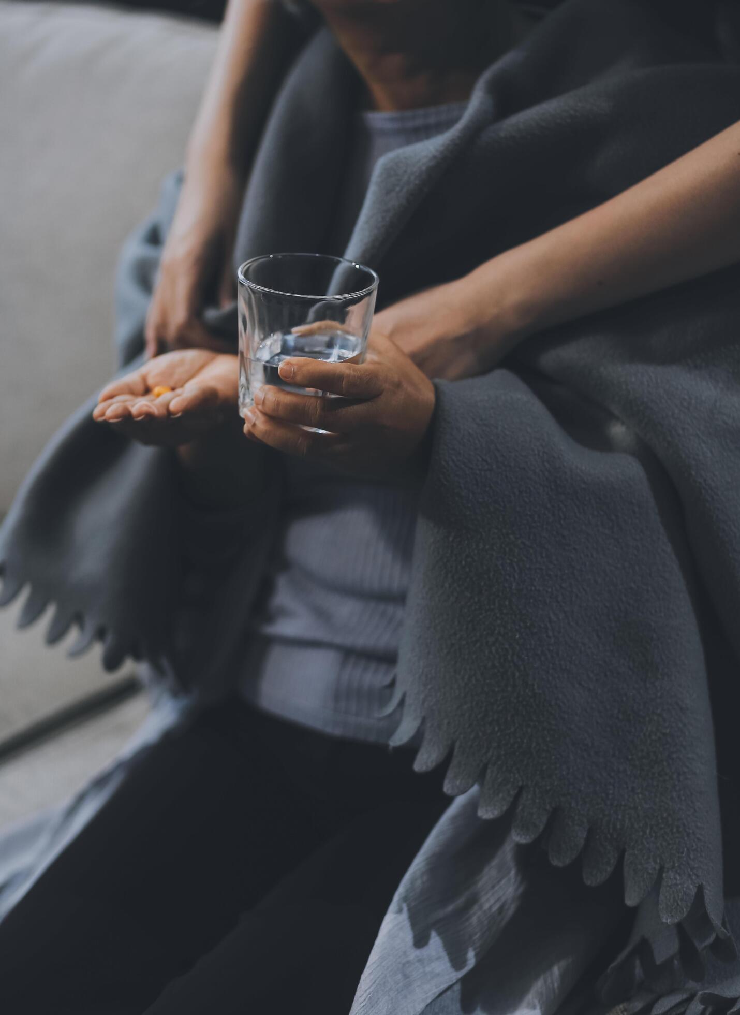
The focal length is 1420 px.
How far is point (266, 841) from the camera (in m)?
1.000
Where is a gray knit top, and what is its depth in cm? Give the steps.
Pixel: (341, 539)
Edges: (315, 727), (391, 113)
Size in pixels = sqrt((391 - 315)**2 + (727 - 113)**2) = 619 px
Real size ~ 44.4 cm
Distance = focal length * real size / size in pixels = 1420 * 44.4 / 619 = 101.9 cm
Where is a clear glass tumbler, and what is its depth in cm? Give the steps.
Pixel: (301, 315)
Edges: (240, 359), (368, 268)
Size in pixels = sqrt((368 - 240)**2 + (359 - 268)**2) = 157 px
Real size ~ 9.1 cm
Distance = focal length * real size / size in pixels = 1420 * 9.1 / 157 = 82.3 cm
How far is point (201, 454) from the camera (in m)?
1.009
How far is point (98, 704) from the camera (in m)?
1.372
